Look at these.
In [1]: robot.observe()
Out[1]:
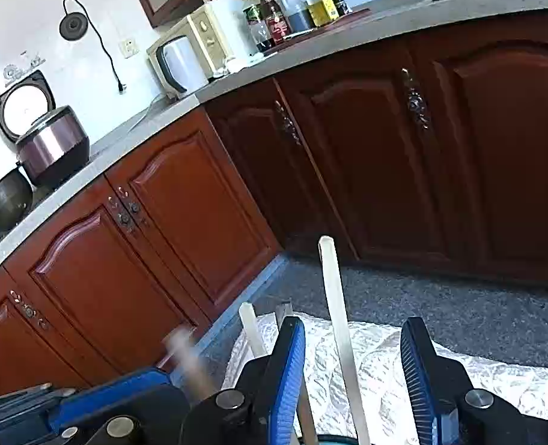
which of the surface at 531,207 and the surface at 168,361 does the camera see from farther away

surface at 168,361

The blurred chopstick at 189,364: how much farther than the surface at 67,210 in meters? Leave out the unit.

0.291

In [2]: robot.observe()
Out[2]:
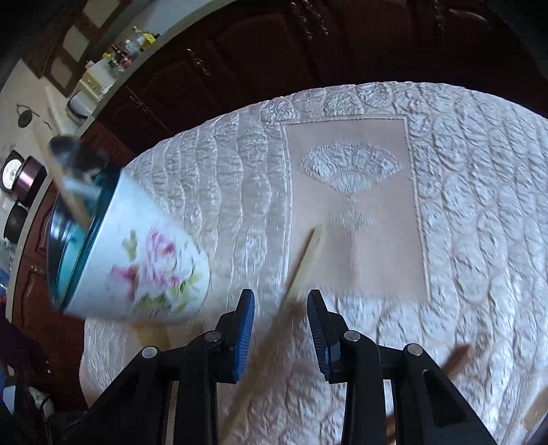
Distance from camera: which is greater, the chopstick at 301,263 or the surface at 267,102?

surface at 267,102

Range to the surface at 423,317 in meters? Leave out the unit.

0.100

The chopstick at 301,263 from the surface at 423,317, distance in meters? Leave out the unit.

0.090

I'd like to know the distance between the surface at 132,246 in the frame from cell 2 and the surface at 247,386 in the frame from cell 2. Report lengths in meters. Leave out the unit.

0.119

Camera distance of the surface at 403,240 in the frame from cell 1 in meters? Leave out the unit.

1.039

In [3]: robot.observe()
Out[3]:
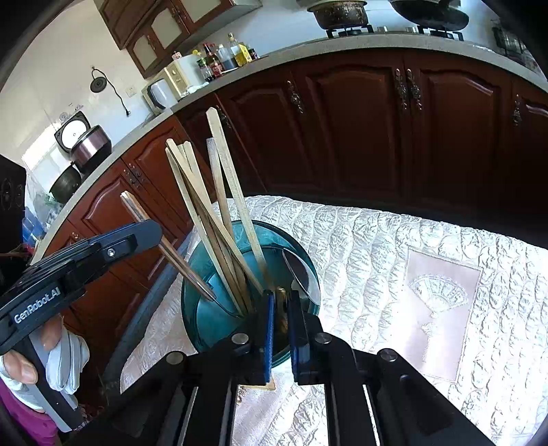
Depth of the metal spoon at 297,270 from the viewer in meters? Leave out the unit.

0.159

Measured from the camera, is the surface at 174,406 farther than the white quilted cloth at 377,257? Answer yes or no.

No.

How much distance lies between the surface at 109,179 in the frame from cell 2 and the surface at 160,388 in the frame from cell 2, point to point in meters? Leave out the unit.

0.110

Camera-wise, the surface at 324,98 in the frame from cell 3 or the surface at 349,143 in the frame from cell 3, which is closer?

surface at 324,98 in the frame from cell 3

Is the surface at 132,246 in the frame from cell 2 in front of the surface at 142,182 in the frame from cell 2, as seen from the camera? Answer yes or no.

Yes.

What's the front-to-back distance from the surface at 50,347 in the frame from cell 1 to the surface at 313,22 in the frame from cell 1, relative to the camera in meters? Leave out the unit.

0.164

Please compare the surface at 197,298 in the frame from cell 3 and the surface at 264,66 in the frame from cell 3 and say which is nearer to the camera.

surface at 197,298 in the frame from cell 3

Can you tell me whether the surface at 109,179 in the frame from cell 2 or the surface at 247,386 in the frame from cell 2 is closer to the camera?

surface at 109,179 in the frame from cell 2

